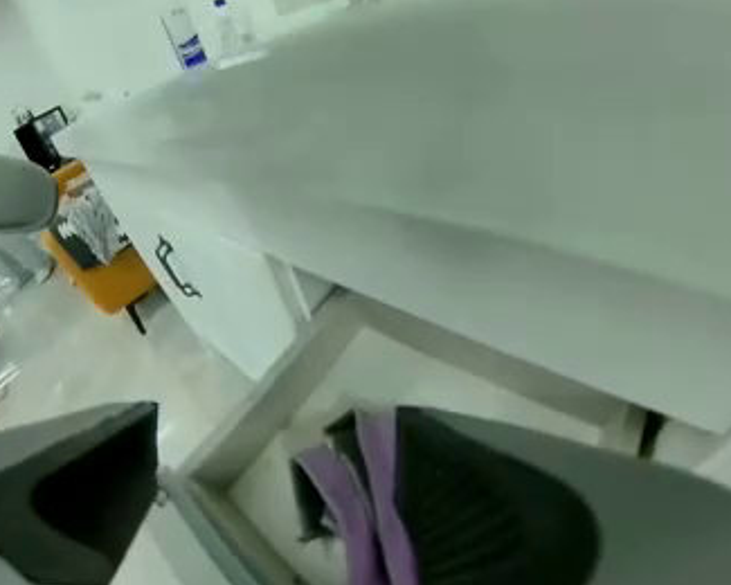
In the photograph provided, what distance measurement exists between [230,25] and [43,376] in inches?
62.07

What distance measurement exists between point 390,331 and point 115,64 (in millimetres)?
1640

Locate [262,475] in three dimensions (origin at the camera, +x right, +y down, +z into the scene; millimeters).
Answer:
(-80, 157, 266)

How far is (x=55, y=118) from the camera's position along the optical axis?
6.876 feet

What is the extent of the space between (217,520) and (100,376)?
1252mm

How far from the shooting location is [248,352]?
0.555m

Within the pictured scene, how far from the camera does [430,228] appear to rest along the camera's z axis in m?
0.124

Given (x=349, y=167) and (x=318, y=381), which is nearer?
(x=349, y=167)

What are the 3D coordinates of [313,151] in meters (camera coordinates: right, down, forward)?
(-0.013, -0.039, 0.087)

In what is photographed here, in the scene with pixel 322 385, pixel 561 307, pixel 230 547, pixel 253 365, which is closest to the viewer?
pixel 561 307

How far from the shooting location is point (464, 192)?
0.072 metres

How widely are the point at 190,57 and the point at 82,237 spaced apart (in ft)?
2.196

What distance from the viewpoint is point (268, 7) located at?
0.536 m

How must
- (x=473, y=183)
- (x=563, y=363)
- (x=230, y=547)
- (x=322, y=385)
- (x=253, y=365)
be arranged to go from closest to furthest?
(x=473, y=183) → (x=563, y=363) → (x=230, y=547) → (x=322, y=385) → (x=253, y=365)

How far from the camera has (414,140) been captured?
0.224 ft

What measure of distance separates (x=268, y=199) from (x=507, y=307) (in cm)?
13.5

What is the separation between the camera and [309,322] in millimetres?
293

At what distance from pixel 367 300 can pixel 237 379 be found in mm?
804

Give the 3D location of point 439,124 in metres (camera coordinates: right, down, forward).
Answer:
(0.016, -0.032, 0.063)

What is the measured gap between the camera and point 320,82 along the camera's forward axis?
6.9cm

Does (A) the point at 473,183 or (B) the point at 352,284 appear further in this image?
(B) the point at 352,284

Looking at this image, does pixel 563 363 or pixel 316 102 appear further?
pixel 563 363

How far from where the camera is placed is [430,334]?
0.929 ft
